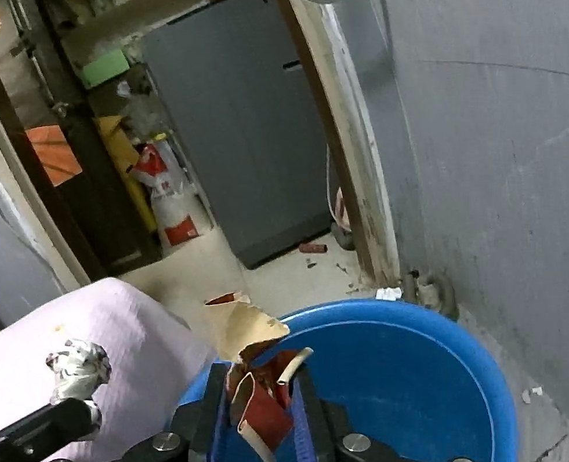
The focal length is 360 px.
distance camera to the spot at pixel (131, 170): 152 centimeters
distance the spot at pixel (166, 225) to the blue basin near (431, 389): 151 centimeters
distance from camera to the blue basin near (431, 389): 27 centimeters
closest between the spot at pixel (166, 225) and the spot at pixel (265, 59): The spot at pixel (265, 59)
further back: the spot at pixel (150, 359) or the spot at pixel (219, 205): The spot at pixel (219, 205)
